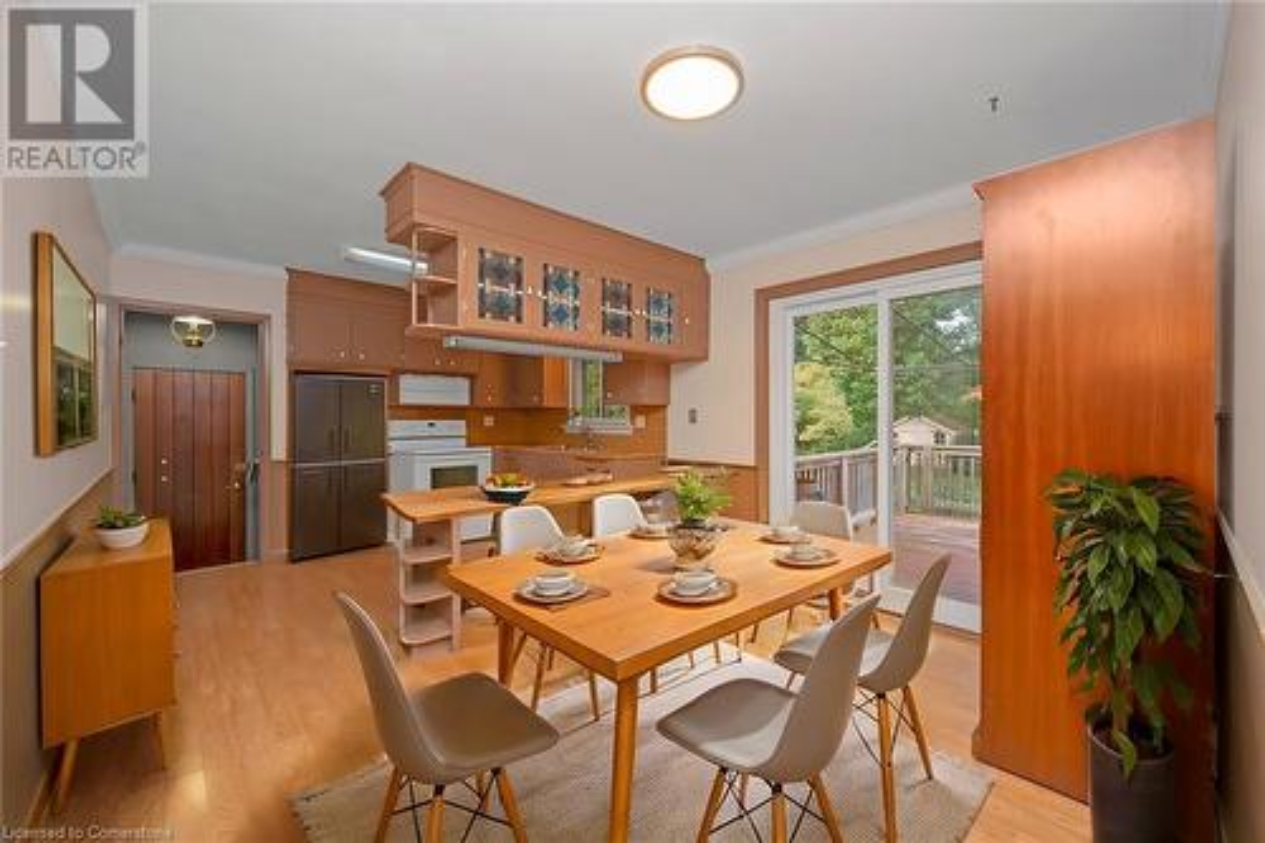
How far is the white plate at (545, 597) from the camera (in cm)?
173.0
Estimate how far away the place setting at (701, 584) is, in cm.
173.1
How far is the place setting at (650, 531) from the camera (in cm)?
257.3
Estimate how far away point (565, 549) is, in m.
2.197
